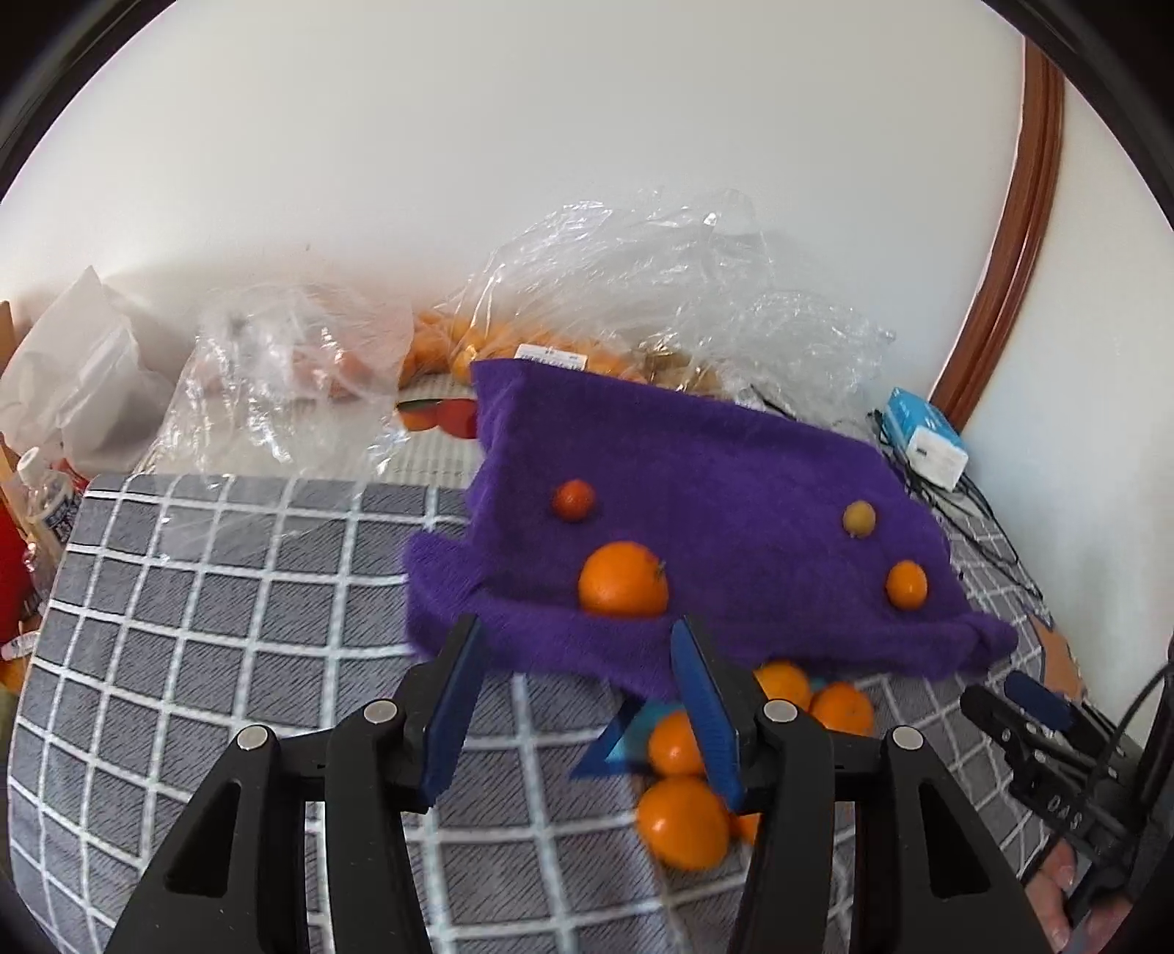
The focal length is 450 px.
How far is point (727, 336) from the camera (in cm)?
38.9
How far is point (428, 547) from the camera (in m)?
0.172
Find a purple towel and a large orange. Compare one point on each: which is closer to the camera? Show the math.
Purple towel: pixel (739, 498), depth ≈ 30.5 cm
Large orange: pixel (621, 581), depth ≈ 18.5 cm
Depths: 18.5 < 30.5
Closer to the camera: large orange
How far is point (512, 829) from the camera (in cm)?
13.6
